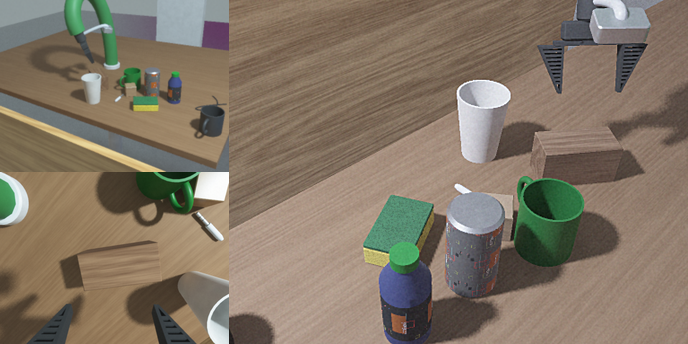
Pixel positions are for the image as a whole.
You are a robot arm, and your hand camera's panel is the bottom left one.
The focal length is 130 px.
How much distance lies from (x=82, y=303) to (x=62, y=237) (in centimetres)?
14.3

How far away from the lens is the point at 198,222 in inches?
9.59

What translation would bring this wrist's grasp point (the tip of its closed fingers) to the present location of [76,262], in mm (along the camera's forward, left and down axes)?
(135, 75, -42)

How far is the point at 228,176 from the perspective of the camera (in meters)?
0.19

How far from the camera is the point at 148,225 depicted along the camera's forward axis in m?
0.25

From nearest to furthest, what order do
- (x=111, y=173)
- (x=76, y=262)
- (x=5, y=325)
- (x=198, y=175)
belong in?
(x=198, y=175) < (x=111, y=173) < (x=76, y=262) < (x=5, y=325)

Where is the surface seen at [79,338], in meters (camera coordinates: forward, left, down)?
(0.301, 0.081, 0.181)

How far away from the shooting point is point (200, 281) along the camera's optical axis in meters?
0.21

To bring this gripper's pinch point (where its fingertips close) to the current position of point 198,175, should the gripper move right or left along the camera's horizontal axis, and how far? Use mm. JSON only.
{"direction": "right", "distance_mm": 122}

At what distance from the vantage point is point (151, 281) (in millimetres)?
199

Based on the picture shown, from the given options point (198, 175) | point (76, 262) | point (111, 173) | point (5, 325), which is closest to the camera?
point (198, 175)

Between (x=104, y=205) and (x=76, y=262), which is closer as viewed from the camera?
(x=104, y=205)

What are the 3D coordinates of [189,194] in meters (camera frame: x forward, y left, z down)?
(0.168, -0.094, -0.080)

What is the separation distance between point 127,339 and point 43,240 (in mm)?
275

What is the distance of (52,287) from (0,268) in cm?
11.5

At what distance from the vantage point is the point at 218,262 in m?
0.26

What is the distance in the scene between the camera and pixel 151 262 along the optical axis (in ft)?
0.64

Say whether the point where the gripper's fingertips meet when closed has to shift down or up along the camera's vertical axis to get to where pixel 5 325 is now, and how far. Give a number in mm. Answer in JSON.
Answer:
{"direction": "down", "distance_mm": 103}

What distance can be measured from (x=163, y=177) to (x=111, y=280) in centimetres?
15.0

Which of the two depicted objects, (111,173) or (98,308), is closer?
(111,173)

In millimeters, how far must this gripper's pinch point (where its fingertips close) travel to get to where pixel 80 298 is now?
168

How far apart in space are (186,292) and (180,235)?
103mm

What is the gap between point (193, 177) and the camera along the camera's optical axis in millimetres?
155

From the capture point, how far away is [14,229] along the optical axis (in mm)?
263

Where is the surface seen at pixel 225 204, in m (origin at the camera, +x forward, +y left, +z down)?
(0.236, -0.196, -0.095)

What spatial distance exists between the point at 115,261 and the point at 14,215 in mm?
202
